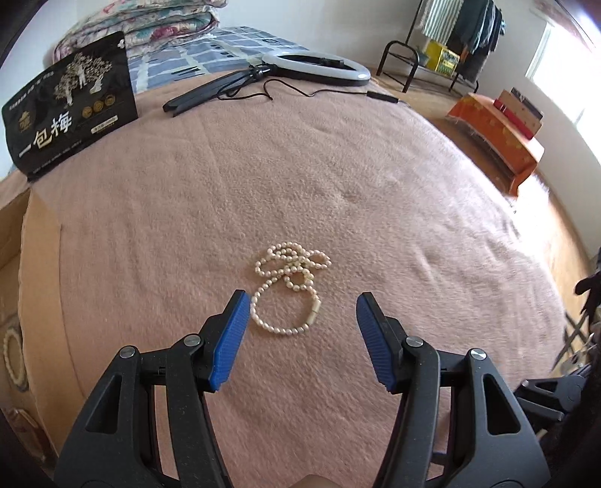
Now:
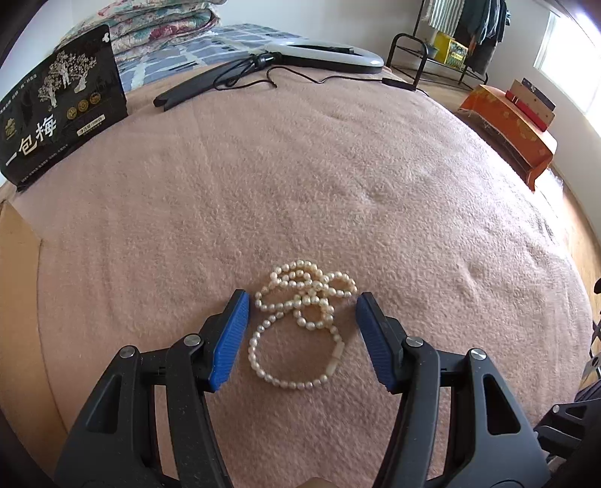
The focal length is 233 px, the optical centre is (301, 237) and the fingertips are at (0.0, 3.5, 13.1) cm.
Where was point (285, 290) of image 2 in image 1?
[277, 262]
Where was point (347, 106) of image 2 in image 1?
[332, 119]
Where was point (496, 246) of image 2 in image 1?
[454, 240]
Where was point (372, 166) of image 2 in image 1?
[348, 172]
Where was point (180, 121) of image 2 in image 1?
[189, 127]
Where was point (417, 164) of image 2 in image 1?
[387, 172]
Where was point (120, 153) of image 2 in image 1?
[136, 152]
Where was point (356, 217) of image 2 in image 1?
[332, 212]
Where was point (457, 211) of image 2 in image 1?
[418, 210]
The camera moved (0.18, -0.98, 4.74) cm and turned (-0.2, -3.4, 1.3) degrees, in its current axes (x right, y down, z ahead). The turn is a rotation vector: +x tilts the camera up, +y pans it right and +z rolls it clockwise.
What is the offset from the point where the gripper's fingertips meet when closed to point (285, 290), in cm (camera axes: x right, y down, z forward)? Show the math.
In image 1: (277, 262)
Lens distortion: small
Corrected for the turn = (277, 262) rotated by (0.2, 3.4, -1.3) degrees = (291, 261)
Shift in y = 261 − 290 = -29 px
Pixels from centre = 261 − 237 = 24 px
Depth = (focal length × move down − pixels from centre × move ahead) ÷ shift = (233 × (-0.98) − 24 × 4.74) ÷ (-29) = (-228.34 − 113.76) ÷ (-29) = -342.1 ÷ (-29) = 11.8 cm
Right of the camera = (x − centre x) × depth ÷ focal length = (285 − 301) × 11.8 ÷ 233 = -0.8 cm
Down from the camera = (y − centre y) × depth ÷ focal length = (290 − 237) × 11.8 ÷ 233 = 2.7 cm
From the fingertips = (right, down, depth) − fingertips = (-0.8, 2.7, 11.8) − (0.0, 3.5, 13.1) = (-0.8, -0.8, -1.3) cm
Would the fingertips close on that exact spot? yes
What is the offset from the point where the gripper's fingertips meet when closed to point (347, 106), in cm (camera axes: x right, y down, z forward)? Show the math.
In image 1: (332, 119)
Lens distortion: too large to triangulate
Depth ≈ 24.3 cm
Right of the camera ≈ 5.5 cm
Down from the camera ≈ -15.7 cm
From the fingertips = (right, down, depth) − fingertips = (5.5, -15.7, 24.3) − (0.0, 3.5, 13.1) = (5.5, -19.2, 11.2) cm
Would the fingertips close on that exact spot? no
